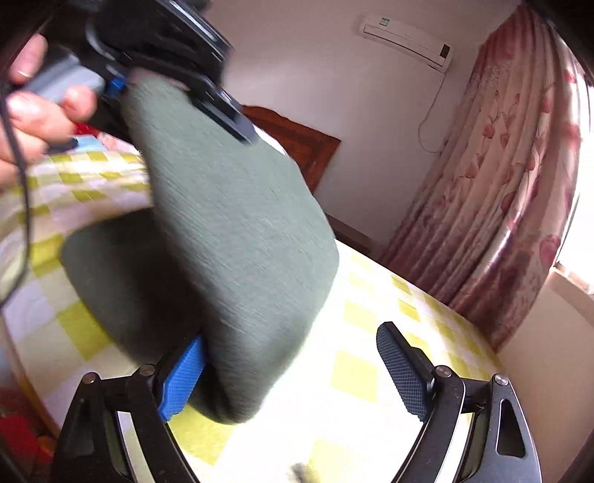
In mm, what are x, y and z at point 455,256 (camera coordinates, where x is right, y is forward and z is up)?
(594, 700, 9)

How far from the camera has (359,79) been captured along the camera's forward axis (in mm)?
1416

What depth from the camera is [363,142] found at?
1.602 meters

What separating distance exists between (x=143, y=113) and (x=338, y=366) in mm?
251

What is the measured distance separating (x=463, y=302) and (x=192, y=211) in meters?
0.715

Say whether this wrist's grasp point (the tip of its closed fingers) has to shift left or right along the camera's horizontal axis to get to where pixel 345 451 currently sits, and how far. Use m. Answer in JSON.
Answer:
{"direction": "right", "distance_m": 0.038}

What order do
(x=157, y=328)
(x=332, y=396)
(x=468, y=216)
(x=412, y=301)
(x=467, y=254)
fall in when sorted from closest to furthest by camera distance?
(x=157, y=328) < (x=332, y=396) < (x=412, y=301) < (x=467, y=254) < (x=468, y=216)

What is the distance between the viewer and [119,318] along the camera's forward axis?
0.137 m

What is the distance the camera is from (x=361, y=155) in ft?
5.387

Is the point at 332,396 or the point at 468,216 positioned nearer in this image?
the point at 332,396

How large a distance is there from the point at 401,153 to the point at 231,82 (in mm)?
1736

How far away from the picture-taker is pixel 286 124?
1677 mm

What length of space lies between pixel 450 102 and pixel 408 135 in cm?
56.2

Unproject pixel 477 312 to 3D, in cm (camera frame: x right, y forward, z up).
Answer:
(57.5, 53.8, -16.9)

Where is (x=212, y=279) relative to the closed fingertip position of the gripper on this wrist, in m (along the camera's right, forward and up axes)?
(-0.034, -0.044, 0.028)

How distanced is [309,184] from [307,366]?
1.691 m

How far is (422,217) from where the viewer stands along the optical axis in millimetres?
1275

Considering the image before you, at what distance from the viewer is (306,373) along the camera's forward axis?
0.192 meters

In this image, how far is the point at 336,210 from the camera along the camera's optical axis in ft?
6.047

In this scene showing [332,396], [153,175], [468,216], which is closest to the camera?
[153,175]

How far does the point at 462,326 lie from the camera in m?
0.462

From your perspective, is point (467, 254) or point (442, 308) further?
point (467, 254)

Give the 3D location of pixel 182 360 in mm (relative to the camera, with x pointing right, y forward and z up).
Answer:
(-45, 76, -40)

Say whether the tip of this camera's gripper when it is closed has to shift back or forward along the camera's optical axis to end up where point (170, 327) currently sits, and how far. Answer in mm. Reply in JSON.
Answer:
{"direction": "forward", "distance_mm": 31}

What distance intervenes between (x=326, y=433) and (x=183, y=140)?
214 millimetres

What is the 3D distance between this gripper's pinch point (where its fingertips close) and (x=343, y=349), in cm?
13.8
